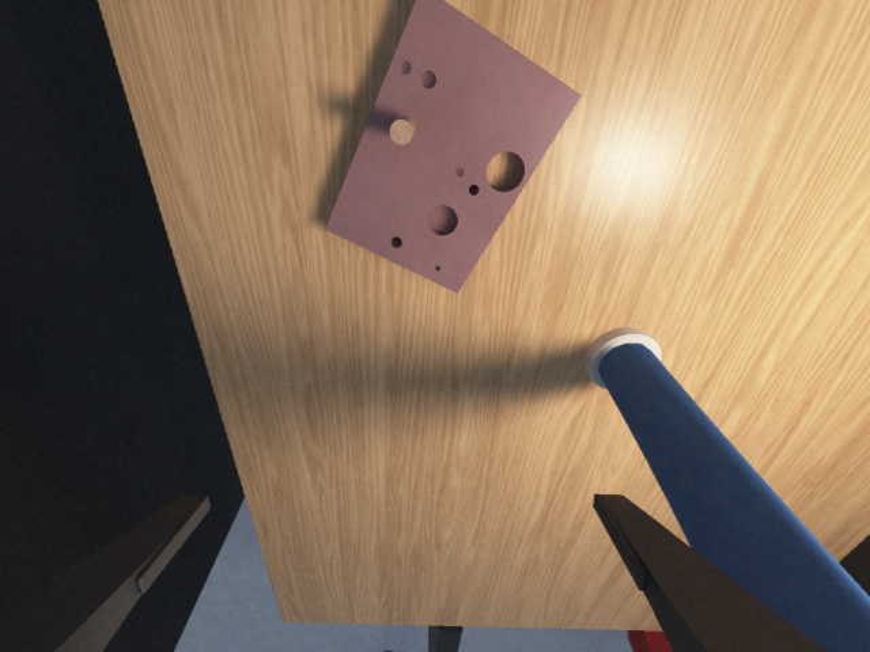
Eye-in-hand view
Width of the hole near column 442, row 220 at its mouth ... 0.03 metres
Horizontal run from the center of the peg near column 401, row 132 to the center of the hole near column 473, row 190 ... 0.08 metres
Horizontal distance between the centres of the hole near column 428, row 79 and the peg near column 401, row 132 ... 0.04 metres
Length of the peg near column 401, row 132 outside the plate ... 0.05 metres
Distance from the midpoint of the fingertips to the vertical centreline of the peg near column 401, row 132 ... 0.07 metres
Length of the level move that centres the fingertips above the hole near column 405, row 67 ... 0.12 metres
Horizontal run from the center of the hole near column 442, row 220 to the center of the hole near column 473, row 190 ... 0.04 metres
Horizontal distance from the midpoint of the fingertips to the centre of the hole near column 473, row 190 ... 0.05 metres
